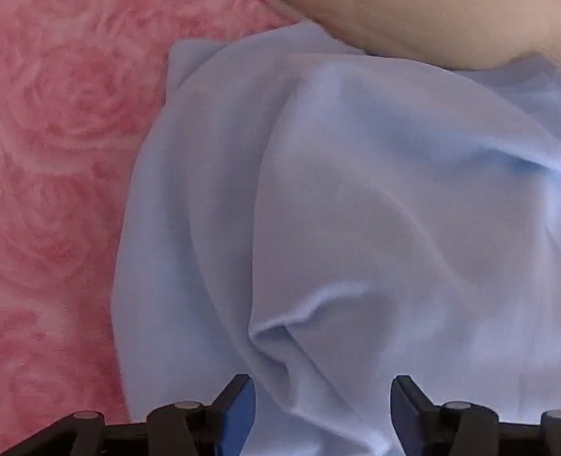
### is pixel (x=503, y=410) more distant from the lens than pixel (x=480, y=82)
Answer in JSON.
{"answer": false}

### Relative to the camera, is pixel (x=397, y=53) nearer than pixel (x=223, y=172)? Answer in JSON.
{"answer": false}

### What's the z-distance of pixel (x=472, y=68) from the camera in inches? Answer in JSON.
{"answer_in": 12.9}

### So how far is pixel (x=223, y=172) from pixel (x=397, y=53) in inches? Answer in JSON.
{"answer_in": 8.1}

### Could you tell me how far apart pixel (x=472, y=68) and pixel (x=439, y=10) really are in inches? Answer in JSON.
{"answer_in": 2.0}

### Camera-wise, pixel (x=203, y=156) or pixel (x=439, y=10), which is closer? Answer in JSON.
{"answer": "pixel (x=203, y=156)"}

